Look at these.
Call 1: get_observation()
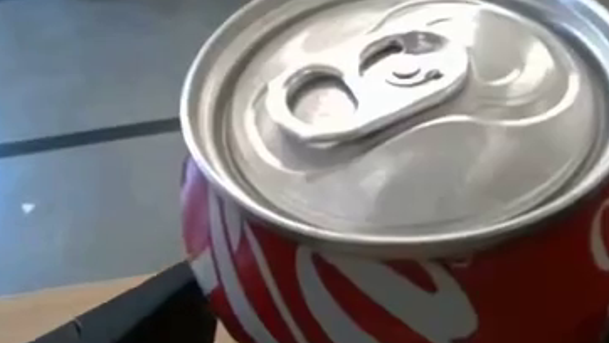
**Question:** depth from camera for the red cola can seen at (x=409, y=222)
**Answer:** 0.071 metres

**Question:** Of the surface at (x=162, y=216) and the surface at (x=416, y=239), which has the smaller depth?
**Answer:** the surface at (x=416, y=239)

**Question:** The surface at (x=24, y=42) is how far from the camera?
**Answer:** 2.496 metres

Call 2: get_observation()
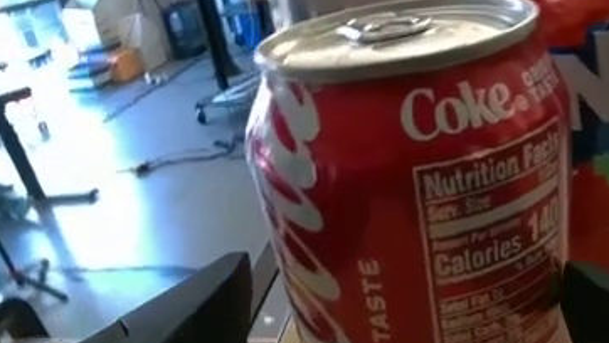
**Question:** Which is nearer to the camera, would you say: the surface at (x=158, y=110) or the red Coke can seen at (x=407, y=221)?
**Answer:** the red Coke can seen at (x=407, y=221)

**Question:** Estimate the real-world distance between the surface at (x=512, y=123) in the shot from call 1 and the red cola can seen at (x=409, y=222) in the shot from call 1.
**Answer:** 0.022 metres

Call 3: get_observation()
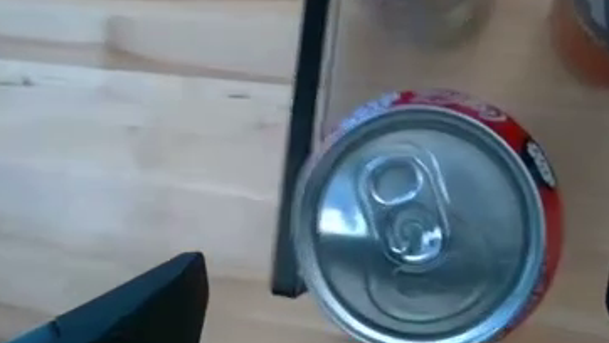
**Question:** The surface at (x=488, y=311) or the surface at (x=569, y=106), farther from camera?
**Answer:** the surface at (x=569, y=106)

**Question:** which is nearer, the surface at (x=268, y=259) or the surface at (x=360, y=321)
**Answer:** the surface at (x=360, y=321)

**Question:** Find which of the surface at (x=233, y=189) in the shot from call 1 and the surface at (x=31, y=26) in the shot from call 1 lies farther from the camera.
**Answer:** the surface at (x=31, y=26) in the shot from call 1

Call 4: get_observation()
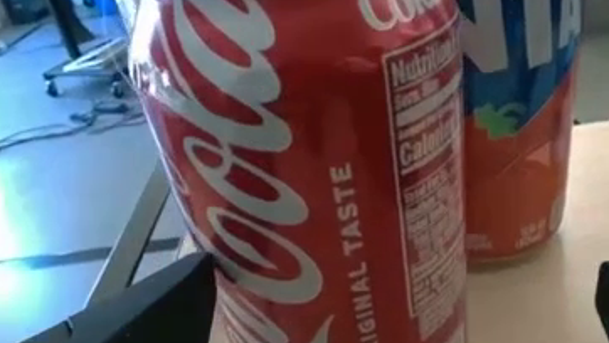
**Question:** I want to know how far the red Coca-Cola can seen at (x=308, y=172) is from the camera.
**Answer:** 0.092 metres

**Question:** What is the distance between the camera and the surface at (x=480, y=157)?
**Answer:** 0.166 metres

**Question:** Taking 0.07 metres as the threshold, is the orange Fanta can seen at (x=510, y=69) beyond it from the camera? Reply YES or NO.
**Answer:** YES

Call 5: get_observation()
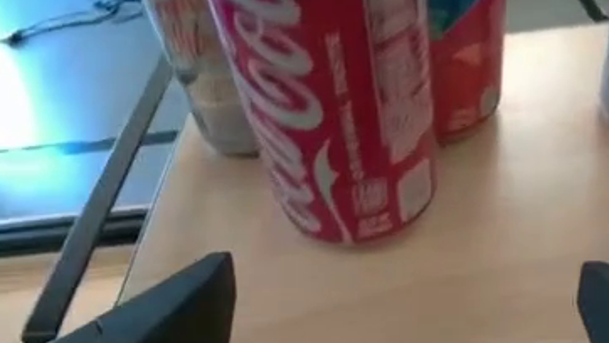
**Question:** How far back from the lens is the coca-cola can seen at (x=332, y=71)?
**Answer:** 0.154 metres

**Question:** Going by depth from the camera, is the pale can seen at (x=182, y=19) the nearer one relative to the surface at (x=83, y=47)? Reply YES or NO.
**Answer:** YES

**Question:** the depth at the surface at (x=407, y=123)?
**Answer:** 0.176 metres

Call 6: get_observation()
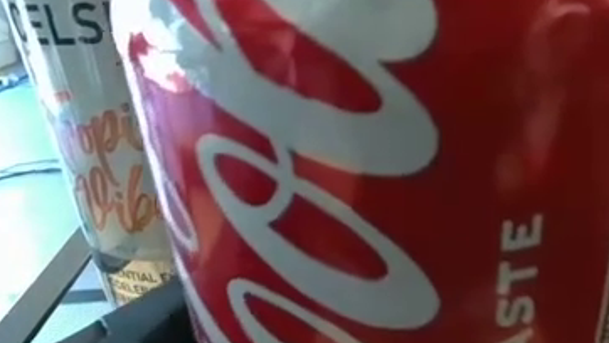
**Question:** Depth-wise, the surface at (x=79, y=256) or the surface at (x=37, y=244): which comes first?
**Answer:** the surface at (x=79, y=256)

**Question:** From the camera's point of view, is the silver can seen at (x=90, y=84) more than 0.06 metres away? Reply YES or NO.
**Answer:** YES

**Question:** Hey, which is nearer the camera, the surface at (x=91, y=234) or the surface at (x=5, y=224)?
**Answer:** the surface at (x=91, y=234)

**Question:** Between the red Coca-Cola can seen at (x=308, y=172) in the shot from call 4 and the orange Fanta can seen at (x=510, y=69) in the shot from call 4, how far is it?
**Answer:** 0.086 metres

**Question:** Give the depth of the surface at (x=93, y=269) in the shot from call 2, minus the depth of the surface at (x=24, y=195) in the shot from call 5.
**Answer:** 0.364 metres

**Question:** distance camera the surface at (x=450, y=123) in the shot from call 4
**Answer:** 0.102 metres

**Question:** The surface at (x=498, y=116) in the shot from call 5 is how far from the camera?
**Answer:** 0.249 metres

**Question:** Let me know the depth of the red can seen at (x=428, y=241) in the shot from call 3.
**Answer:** 0.115 metres

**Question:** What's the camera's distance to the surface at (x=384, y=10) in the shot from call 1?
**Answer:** 0.096 metres

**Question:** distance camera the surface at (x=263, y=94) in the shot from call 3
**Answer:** 0.427 metres

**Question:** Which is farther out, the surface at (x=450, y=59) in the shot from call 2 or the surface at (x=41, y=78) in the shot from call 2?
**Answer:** the surface at (x=41, y=78) in the shot from call 2

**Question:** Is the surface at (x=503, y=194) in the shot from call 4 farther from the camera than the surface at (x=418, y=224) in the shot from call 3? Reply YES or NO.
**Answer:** YES

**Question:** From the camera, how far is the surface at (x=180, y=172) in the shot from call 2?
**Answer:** 3.195 metres

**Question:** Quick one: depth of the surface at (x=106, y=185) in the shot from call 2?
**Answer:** 3.228 metres

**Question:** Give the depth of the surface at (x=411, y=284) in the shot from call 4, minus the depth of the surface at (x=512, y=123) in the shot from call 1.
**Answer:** 0.035 metres

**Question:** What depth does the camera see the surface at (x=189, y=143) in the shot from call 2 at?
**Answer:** 3.594 metres

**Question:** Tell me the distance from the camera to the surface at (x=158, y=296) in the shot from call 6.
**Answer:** 0.085 metres

